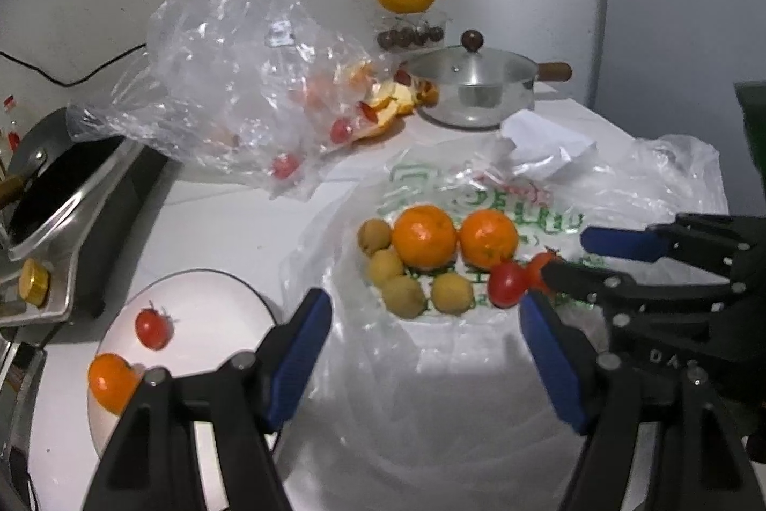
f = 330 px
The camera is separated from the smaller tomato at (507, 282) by 19.5 cm.
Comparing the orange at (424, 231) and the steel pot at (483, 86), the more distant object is the steel pot.
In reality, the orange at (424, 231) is 4.2 cm wide.
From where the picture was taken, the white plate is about 18.9 cm away.
